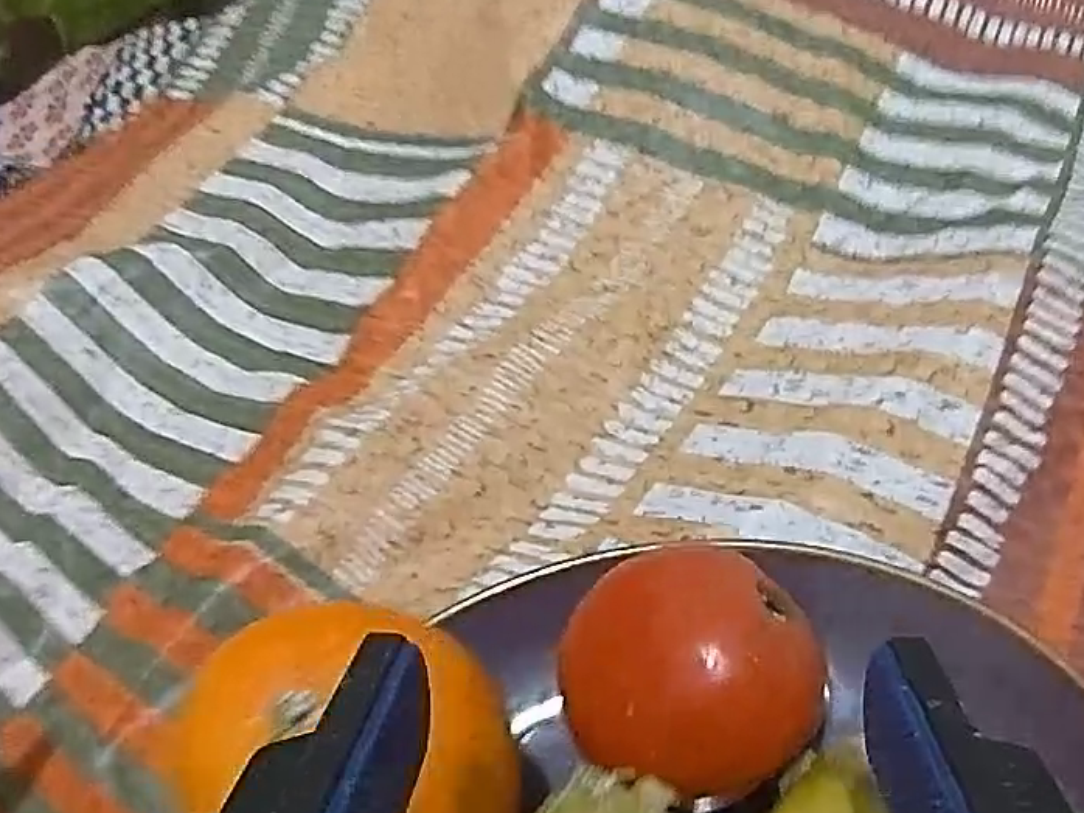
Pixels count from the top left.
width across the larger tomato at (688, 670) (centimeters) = 4.7
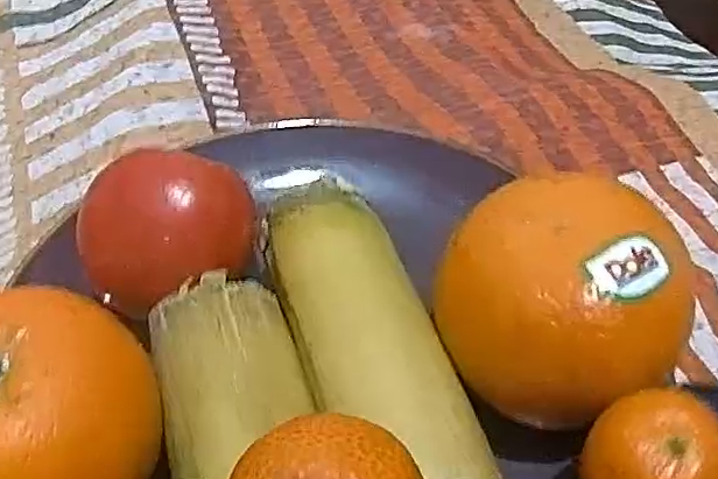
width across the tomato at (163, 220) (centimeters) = 4.8
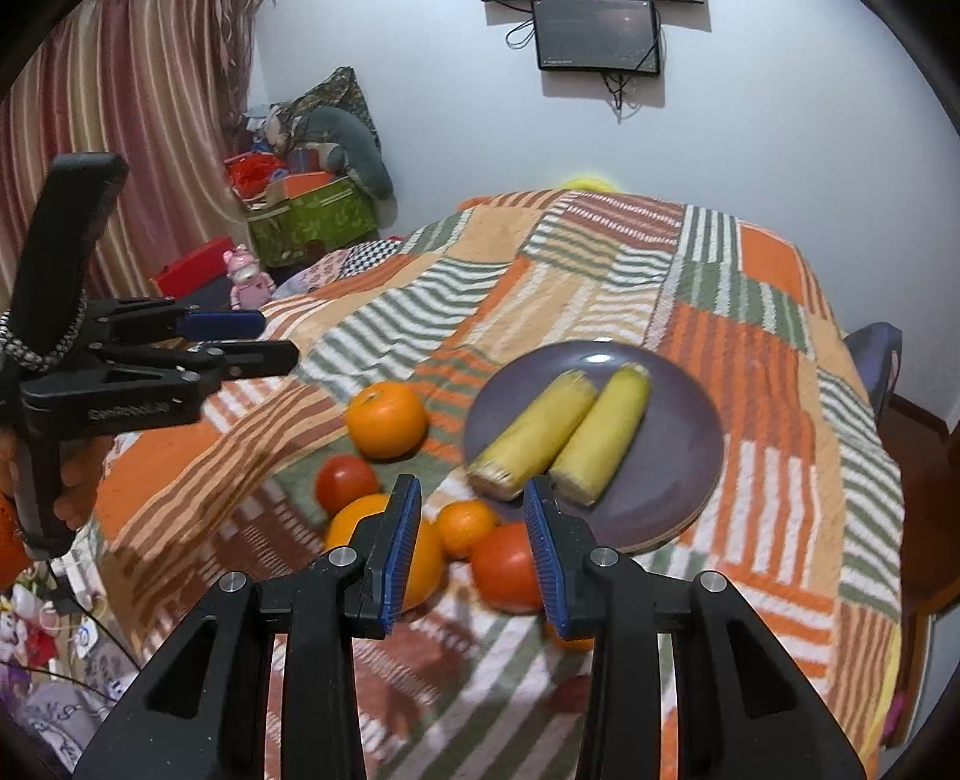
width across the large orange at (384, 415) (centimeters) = 6.1
